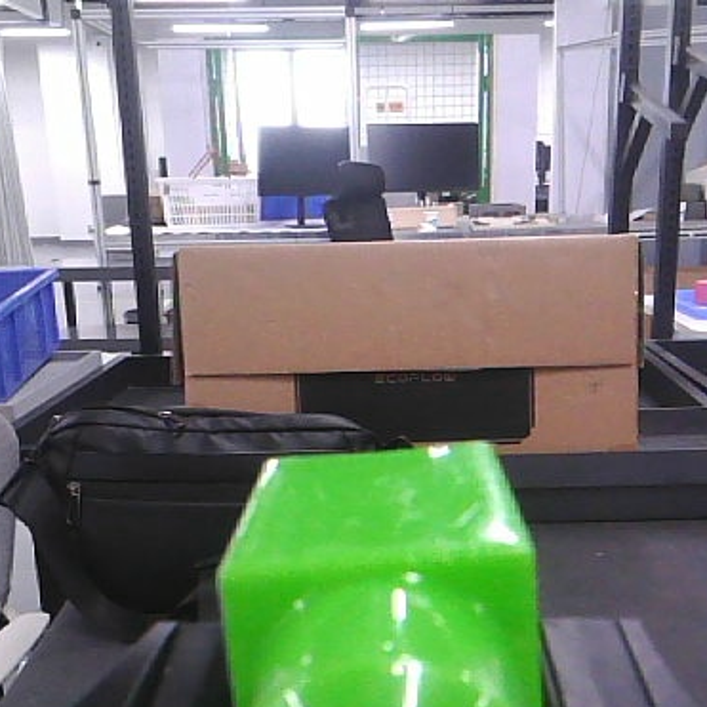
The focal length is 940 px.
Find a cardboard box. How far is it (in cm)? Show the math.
Position in the image: (502, 342)
Endpoints: (185, 353), (637, 342)
Size in the image = sqrt((637 - 185)^2 + (353 - 342)^2) = 452 px
Physical size ≈ 44.9 cm
Depth = focal length * physical size / size in the image = 940 * 44.9 / 452 = 93.4 cm
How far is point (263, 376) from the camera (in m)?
0.93
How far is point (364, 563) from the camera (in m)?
0.08
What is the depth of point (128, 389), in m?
1.47
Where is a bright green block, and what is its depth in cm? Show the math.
Position in the image: (378, 589)
Endpoints: (233, 689), (540, 677)
Size in the image = sqrt((540 - 233)^2 + (689 - 677)^2) = 307 px
Physical size ≈ 2.7 cm
Depth = focal length * physical size / size in the image = 940 * 2.7 / 307 = 8.3 cm
